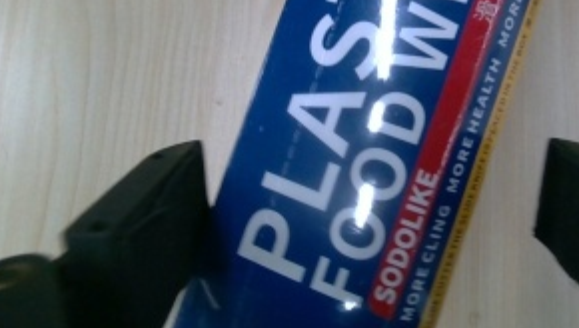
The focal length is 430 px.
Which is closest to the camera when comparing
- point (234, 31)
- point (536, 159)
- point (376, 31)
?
point (376, 31)

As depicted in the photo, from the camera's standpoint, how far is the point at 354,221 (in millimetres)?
85

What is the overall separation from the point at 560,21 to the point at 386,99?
0.179 m

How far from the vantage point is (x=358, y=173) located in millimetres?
82

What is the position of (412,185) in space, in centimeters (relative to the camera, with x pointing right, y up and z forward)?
(2.3, -0.4, 8.0)

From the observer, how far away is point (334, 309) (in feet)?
0.283

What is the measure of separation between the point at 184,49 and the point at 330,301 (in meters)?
0.179

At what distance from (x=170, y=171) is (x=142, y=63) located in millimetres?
168

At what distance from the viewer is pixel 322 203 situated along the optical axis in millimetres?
87

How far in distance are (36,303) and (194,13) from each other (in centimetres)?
19.5

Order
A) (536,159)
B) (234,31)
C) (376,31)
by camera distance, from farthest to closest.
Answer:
(234,31)
(536,159)
(376,31)

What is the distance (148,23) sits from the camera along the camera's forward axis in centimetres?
23.4

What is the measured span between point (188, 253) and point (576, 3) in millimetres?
220

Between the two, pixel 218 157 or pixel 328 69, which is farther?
pixel 218 157

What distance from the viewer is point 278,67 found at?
8.9 centimetres

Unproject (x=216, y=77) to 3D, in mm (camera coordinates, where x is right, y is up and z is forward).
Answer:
(-37, 45, 225)

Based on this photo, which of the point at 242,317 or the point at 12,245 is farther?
the point at 12,245

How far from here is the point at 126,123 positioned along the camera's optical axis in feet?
0.758

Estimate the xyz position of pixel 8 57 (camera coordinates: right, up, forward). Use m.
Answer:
(-0.152, 0.059, 0.246)

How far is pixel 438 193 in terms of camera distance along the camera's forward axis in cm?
8.1

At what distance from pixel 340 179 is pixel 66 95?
0.668 feet

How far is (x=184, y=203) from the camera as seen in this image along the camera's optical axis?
8.4 cm

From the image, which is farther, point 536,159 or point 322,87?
point 536,159
